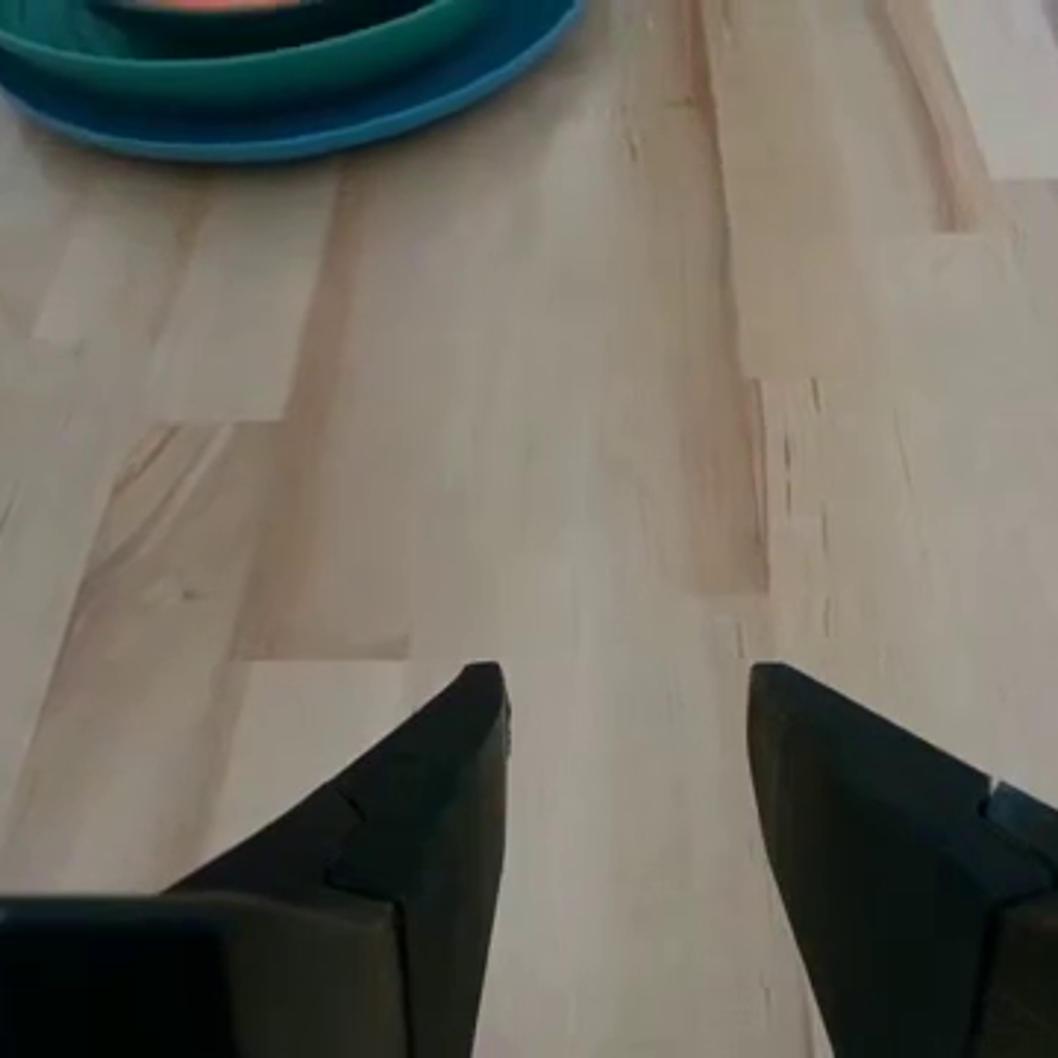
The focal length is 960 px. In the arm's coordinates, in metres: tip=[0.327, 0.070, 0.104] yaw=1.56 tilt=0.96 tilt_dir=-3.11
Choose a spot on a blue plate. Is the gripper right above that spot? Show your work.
Blue plate: at (295, 133)
Spot straight below the gripper: (630, 929)
Offset right in the image: about -0.109 m
Offset up in the image: about 0.261 m
Image right, in the arm's axes = (cos(yaw), sin(yaw)) = (cos(1.56), sin(1.56)) = (0.011, 1.000)
Image up, in the arm's axes = (-sin(yaw), cos(yaw)) = (-1.000, 0.011)
Move = offset right * image right + offset up * image up = -0.109 * (0.011, 1.000) + 0.261 * (-1.000, 0.011) = (-0.262, -0.106) m
New position = tip + move = (0.327, 0.070) + (-0.262, -0.106) = (0.065, -0.036) m
Length of the move = sqrt((-0.262)^2 + (-0.106)^2) = 0.283 m
Lined up (within 0.02 m)? 0.283 >= 0.02, so no
